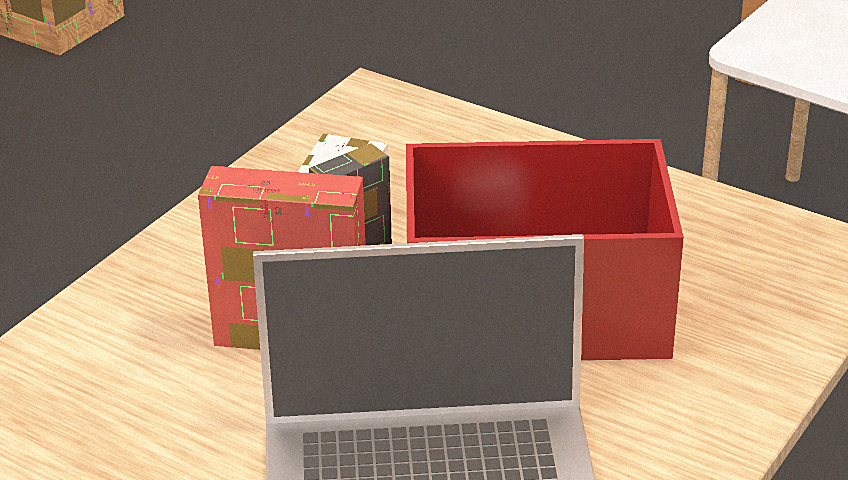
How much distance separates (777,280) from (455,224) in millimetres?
395

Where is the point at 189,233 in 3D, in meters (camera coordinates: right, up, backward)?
(-0.297, 0.008, -2.178)

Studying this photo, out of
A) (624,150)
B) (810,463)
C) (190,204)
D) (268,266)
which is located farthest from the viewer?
(810,463)

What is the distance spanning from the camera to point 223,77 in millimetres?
3812

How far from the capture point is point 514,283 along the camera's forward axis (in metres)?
1.803

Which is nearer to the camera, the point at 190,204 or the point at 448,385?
the point at 448,385

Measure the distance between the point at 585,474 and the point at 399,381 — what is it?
0.223m

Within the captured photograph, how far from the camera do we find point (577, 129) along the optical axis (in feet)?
11.867

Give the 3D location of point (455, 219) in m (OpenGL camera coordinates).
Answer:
(0.038, 0.025, -2.080)

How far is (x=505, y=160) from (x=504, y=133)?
1.099 feet

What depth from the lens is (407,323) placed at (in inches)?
71.55

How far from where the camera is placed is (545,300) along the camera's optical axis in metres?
1.816

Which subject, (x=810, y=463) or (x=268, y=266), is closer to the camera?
(x=268, y=266)

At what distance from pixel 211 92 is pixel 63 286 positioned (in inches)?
28.65

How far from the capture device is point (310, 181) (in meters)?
1.888

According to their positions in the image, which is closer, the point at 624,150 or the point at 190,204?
the point at 624,150

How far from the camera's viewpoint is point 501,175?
6.705ft

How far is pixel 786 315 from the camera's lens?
79.78 inches

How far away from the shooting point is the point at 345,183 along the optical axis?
1.884m

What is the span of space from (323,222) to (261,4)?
230.5 centimetres

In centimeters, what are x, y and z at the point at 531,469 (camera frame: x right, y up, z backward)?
(11.2, -24.0, -180.0)

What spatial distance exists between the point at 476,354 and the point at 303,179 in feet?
0.891

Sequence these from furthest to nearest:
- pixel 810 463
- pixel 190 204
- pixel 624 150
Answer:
pixel 810 463 > pixel 190 204 > pixel 624 150
